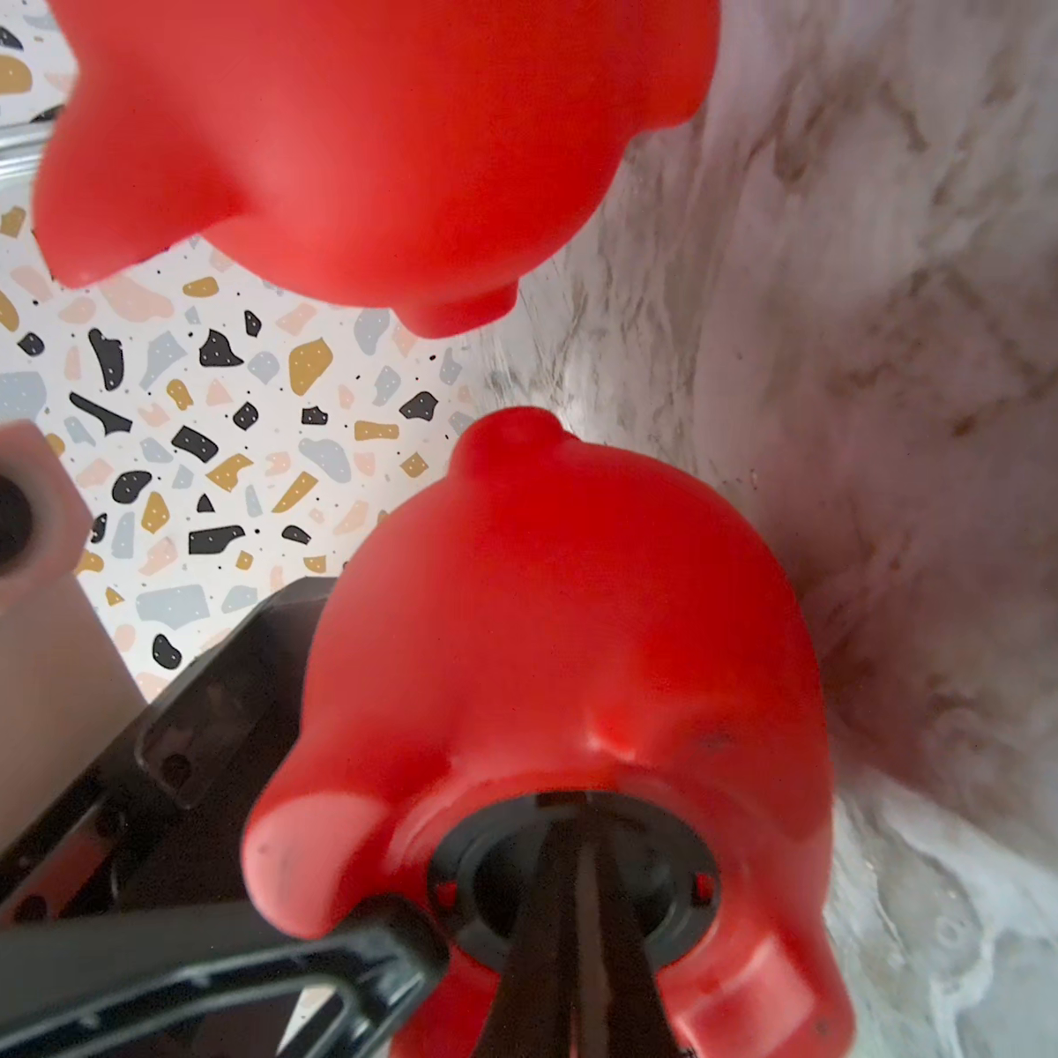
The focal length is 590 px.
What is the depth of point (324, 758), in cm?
8.1
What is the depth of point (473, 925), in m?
0.089
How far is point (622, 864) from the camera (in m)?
0.088
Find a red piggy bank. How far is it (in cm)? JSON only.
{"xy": [384, 148], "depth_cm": 8.3}
